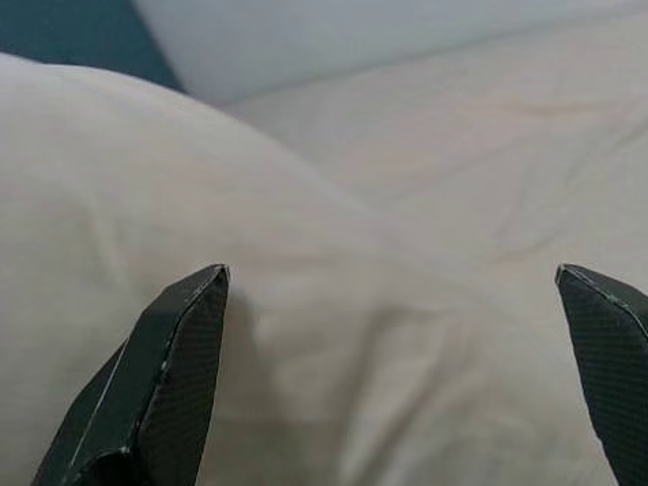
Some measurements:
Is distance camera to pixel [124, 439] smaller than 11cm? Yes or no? Yes
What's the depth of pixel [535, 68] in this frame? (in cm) 77.6cm
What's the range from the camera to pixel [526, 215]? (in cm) 51.7cm
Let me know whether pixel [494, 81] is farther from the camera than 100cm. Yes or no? No
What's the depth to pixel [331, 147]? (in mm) 836mm
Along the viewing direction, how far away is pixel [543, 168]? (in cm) 56.4cm
